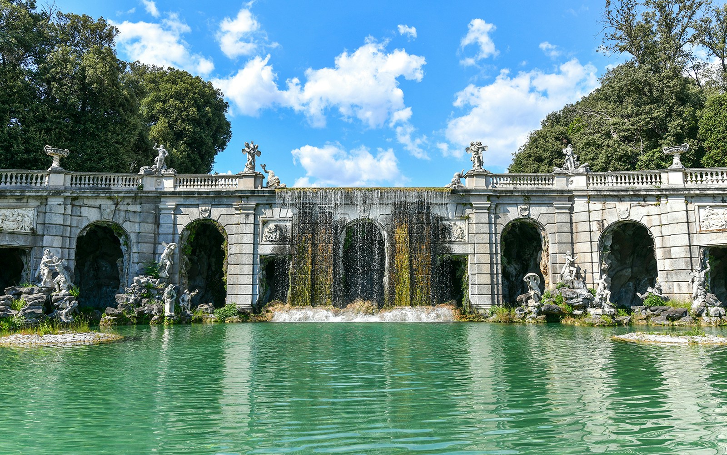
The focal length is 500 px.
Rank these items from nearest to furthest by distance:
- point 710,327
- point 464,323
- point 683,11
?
point 710,327 → point 464,323 → point 683,11

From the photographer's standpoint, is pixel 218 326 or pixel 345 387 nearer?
pixel 345 387

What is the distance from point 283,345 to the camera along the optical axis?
47.9 feet

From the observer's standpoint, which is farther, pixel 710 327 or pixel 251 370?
pixel 710 327

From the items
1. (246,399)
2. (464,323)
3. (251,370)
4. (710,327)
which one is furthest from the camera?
(464,323)

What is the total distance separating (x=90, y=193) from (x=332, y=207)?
12439 mm

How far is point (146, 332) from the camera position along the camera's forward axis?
18.5 meters

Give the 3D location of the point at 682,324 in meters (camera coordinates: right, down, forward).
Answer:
(12.95, 3.94, 20.41)

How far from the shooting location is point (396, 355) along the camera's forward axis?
12.2 metres

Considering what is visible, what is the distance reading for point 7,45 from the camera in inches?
1086

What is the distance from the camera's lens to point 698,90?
107 feet

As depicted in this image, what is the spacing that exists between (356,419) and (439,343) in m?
8.46

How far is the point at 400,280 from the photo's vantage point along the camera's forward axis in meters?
26.6

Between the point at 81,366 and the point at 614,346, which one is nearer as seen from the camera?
the point at 81,366

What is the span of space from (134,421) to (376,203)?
21.6 meters

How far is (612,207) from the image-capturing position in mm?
26078

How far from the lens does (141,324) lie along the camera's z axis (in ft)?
74.4

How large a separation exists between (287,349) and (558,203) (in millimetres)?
18768

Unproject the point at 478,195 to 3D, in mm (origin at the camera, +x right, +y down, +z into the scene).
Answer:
(6185, -1720, 27000)

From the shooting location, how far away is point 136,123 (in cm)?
3234

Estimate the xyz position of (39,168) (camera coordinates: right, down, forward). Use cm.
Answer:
(-1840, -334, 2855)

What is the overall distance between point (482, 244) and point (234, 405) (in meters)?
21.1

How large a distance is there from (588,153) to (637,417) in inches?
1247
